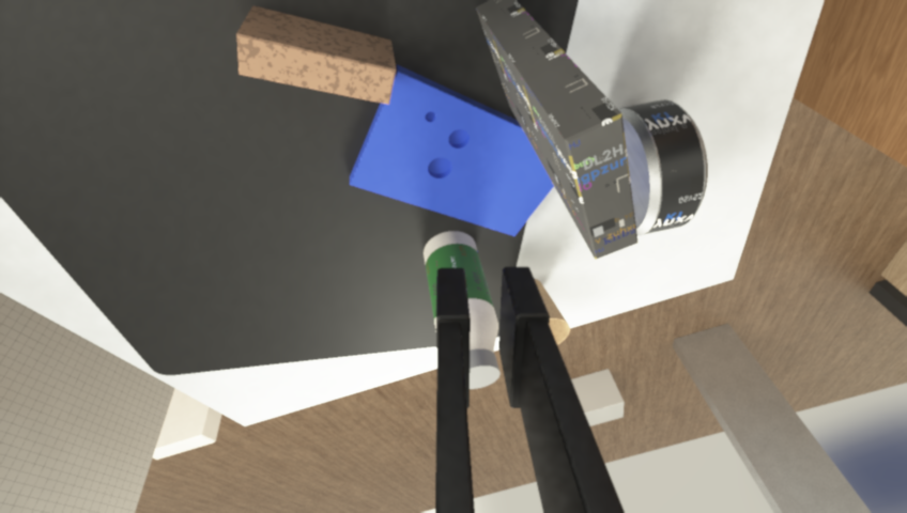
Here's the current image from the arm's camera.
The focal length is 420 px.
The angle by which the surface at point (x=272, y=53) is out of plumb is 90°.
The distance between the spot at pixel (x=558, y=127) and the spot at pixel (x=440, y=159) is 164 millimetres.
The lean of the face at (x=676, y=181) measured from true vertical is 63°.
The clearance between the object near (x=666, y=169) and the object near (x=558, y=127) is 46 millimetres.
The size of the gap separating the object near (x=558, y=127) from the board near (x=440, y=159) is 7 millimetres.
